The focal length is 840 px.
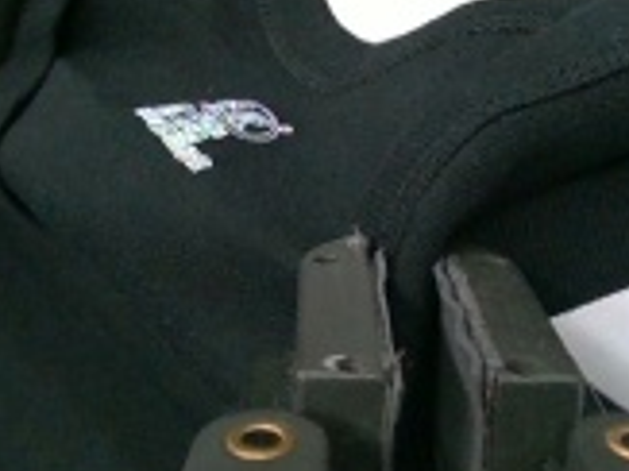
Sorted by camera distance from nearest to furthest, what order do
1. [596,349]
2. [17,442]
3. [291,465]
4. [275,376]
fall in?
[291,465] < [275,376] < [596,349] < [17,442]

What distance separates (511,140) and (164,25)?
0.369 feet

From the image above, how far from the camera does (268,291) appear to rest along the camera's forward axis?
12.5 cm

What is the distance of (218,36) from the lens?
179mm

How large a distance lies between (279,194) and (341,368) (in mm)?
61

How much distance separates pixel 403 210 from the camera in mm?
98

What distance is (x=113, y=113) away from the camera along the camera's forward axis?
0.173 m

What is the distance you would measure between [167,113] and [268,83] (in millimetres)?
21

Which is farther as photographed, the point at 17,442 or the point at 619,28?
the point at 17,442

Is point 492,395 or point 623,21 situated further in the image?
point 623,21

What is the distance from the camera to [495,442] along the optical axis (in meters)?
0.075

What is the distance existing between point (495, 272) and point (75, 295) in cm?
18.6

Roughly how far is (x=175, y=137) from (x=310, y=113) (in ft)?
0.096

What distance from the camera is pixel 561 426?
74 millimetres

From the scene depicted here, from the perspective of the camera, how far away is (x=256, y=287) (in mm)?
126

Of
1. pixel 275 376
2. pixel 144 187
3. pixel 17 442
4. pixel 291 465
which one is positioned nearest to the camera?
pixel 291 465

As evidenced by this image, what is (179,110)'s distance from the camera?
169mm

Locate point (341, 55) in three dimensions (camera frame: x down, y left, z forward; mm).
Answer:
(-36, -5, 168)

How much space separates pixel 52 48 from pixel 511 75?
126mm

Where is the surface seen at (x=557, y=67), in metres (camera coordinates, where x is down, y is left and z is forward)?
(-0.020, -0.028, 0.098)

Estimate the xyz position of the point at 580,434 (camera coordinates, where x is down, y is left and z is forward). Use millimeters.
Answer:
(16, -22, 68)

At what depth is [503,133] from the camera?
95 millimetres

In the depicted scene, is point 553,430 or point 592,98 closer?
point 553,430
